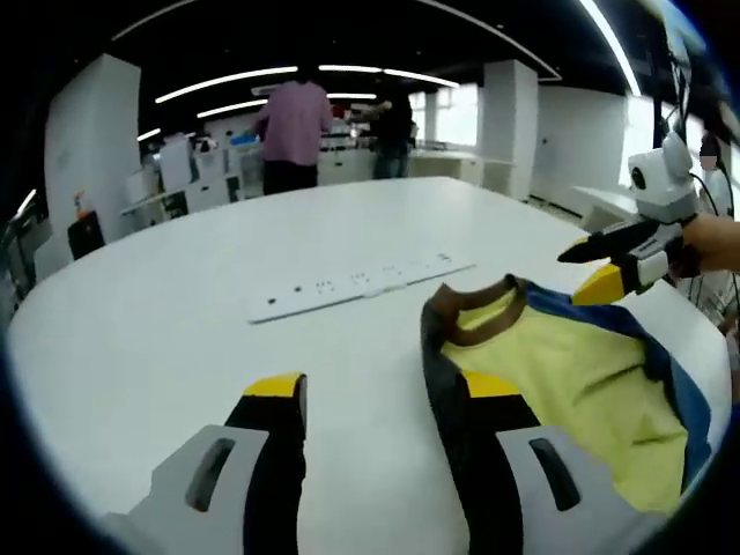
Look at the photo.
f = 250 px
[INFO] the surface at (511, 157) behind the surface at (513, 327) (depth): 10.3 ft.
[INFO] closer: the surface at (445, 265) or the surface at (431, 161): The surface at (445, 265).
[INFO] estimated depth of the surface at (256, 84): 12.4 ft.
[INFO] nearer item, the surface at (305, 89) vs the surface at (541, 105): The surface at (305, 89).
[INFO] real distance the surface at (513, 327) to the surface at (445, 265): 0.4 ft.
